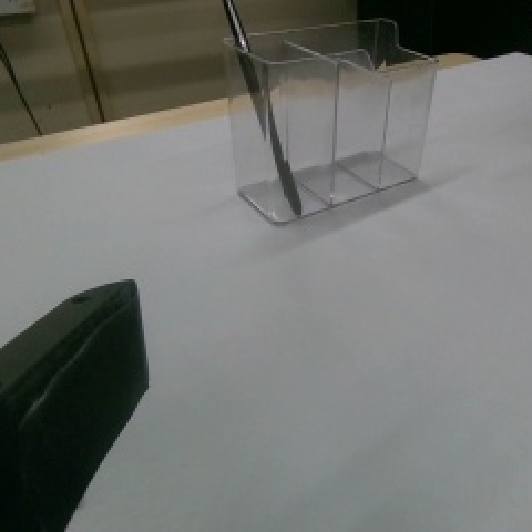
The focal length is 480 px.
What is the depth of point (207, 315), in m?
0.24
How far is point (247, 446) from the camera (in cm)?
18.6
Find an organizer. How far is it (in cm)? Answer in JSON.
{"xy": [329, 89], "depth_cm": 27.1}
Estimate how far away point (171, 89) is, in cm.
151.8
